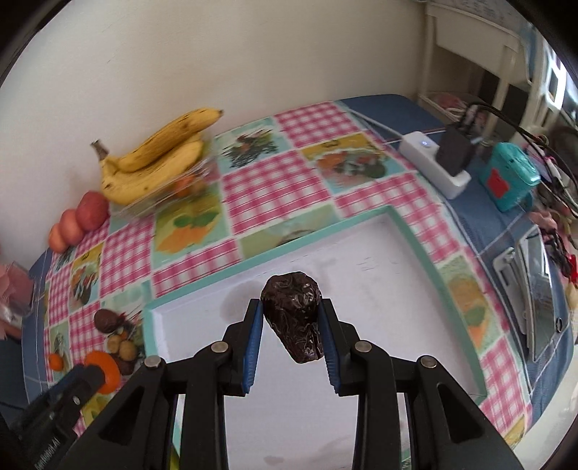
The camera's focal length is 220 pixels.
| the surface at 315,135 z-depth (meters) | 0.332 |
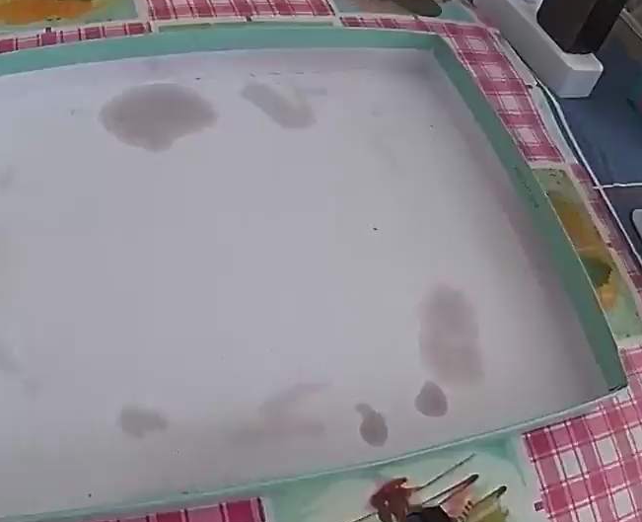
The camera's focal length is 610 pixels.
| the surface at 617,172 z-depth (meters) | 0.389 |
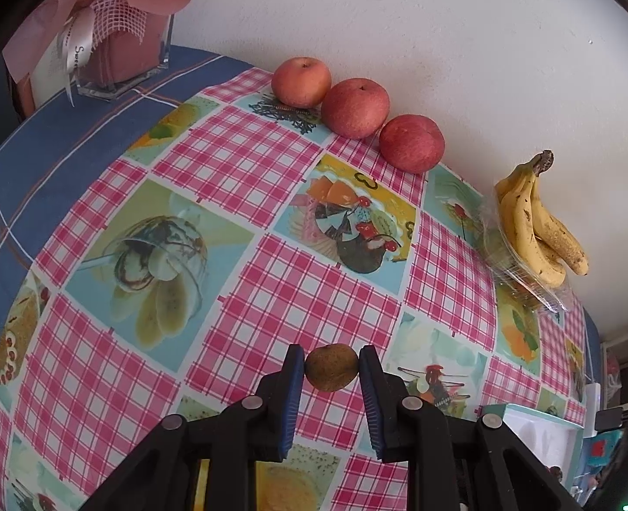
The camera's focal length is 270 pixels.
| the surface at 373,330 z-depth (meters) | 0.194 |
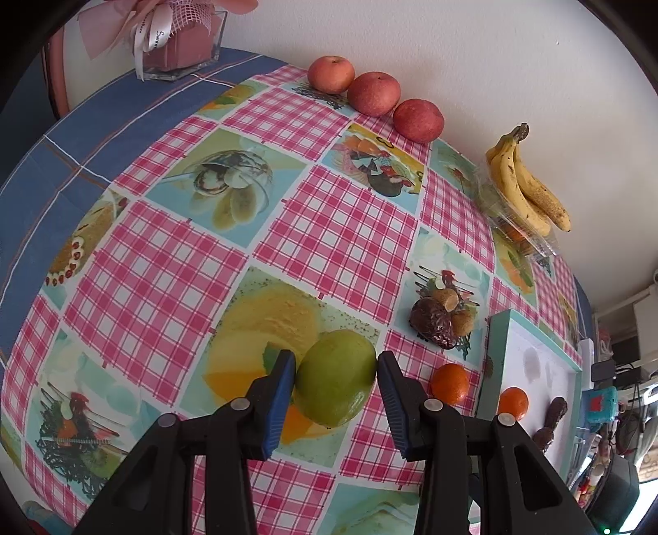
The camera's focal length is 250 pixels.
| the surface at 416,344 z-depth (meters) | 0.208 |
